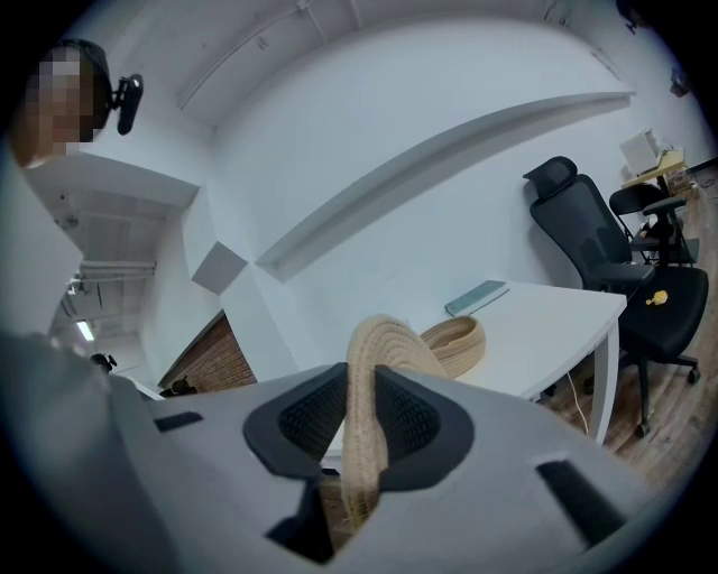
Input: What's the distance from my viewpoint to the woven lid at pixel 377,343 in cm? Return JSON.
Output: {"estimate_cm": 12.5}
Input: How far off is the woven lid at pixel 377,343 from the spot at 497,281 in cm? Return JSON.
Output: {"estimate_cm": 76.0}
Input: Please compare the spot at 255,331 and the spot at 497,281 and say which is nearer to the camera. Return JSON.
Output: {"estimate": "spot at 497,281"}
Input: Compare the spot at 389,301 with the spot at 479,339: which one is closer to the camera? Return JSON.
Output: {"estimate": "spot at 479,339"}
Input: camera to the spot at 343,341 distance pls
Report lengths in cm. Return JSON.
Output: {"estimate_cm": 92.1}
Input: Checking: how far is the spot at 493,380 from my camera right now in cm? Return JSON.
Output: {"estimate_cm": 25.2}
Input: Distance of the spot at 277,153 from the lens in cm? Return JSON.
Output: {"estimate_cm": 78.8}
